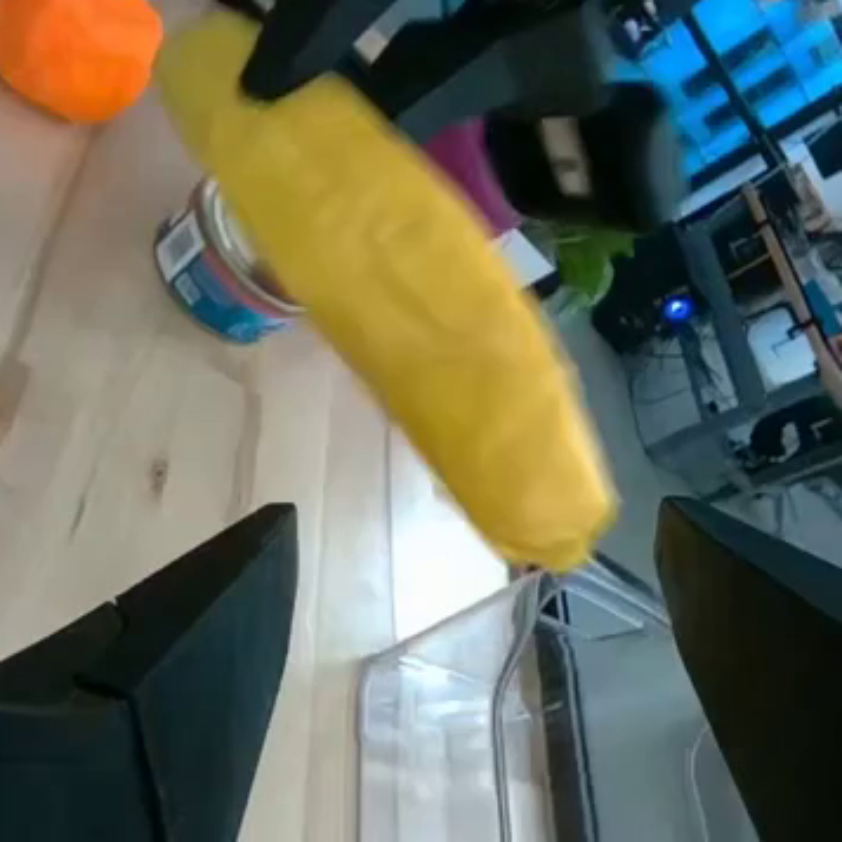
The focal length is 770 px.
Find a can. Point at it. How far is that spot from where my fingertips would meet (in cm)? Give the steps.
Where the fingertips would meet: at (498, 540), depth ≈ 10.9 cm
Can: at (220, 284), depth ≈ 35.8 cm
Ahead = object depth - fingertip depth = 35.8 - 10.9 = 24.9 cm
Right of the fingertips ≈ -10.5 cm
Down from the fingertips ≈ -7.7 cm
Total distance = √(ahead² + right² + down²) = √(24.9² + (-10.5)² + (-7.7)²) = 28.1 cm
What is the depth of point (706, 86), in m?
4.31
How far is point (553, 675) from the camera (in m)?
0.47
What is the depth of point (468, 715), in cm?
40.6
